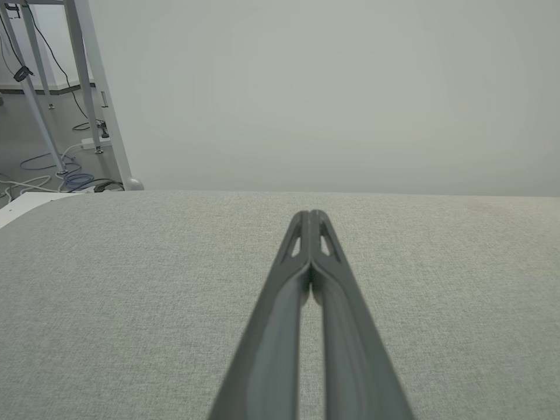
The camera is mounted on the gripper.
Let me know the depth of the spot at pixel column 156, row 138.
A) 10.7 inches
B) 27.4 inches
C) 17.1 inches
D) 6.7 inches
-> B)
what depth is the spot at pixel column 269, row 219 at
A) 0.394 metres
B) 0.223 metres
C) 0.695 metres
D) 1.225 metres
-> A)
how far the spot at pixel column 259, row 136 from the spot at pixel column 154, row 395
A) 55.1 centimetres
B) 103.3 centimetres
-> A)
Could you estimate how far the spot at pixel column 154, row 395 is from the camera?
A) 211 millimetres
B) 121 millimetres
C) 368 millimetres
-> A)
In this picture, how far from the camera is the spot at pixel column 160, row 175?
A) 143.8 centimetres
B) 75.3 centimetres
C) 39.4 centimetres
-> B)
